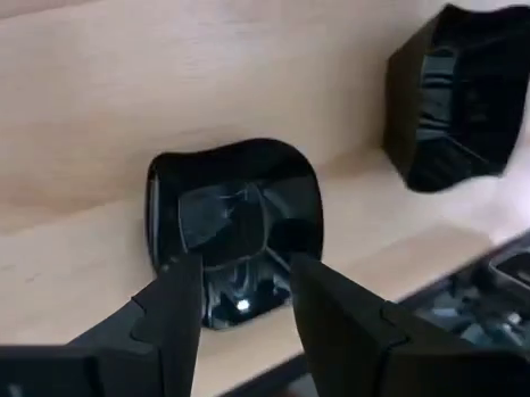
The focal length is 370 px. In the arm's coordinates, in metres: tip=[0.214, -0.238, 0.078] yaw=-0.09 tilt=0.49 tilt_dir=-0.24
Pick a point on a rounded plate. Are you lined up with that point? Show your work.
Rounded plate: pixel (233, 222)
Where the gripper would land: (193, 217)
Offset right in the image ≈ 0.016 m
Offset up in the image ≈ -0.005 m
Image right, in the arm's axes = (cos(yaw), sin(yaw)) = (cos(-0.09), sin(-0.09)) = (0.996, -0.090)
Image up, in the arm's axes = (-sin(yaw), cos(yaw)) = (0.090, 0.996)
Move = offset right × image right + offset up × image up = 0.016 × (0.996, -0.090) + (-0.005) × (0.090, 0.996) = (0.015, -0.006) m
Goal = tip + move = (0.214, -0.238) + (0.015, -0.006) = (0.229, -0.244) m
Length of the move = √(0.015² + (-0.006)²) = 0.016 m
Lined up (within 0.02 m)? 0.016 < 0.02, so yes
